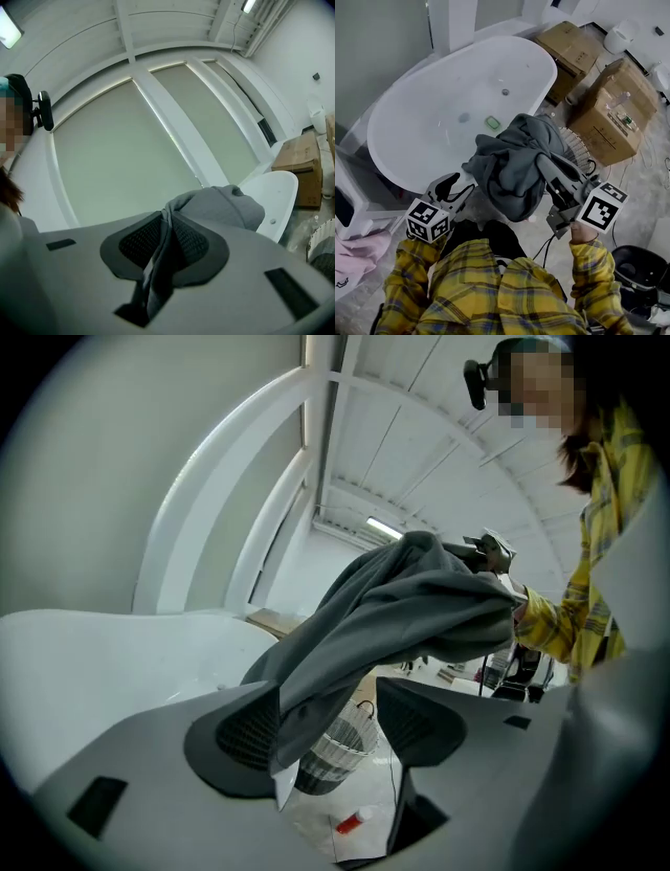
1. Could you check which is nearer to the camera, the surface at (227, 608) or the surface at (373, 514)? Reply in plain English.
Of the surface at (373, 514) and the surface at (227, 608), the one nearer the lens is the surface at (227, 608).
2. Camera-to-surface at (290, 574) range? Reply in plain English.
Along the camera's viewing axis, the surface at (290, 574) is 3.48 m out.
3. From this vantage point, how far off is the strip light at (383, 528)? Reply in plain English.
The strip light at (383, 528) lies at roughly 2.67 m from the camera.
4. The surface at (312, 496) — depth? Reply in plain English.
In this image, the depth of the surface at (312, 496) is roughly 2.41 m.
5. For this photo, is the surface at (297, 605) or the surface at (277, 622) closer to the camera? Reply in plain English.
Comparing the surface at (297, 605) and the surface at (277, 622), the smaller distance from the camera belongs to the surface at (277, 622).
6. How far off is the surface at (302, 553) from whoever took this picture? Reply in plain English.
The distance between the camera and the surface at (302, 553) comes out to 3.64 m.
7. Work out how far the strip light at (383, 528) is from the surface at (227, 608). Reply in plain English.
The surface at (227, 608) lies at a distance from the strip light at (383, 528) of about 2.77 m.
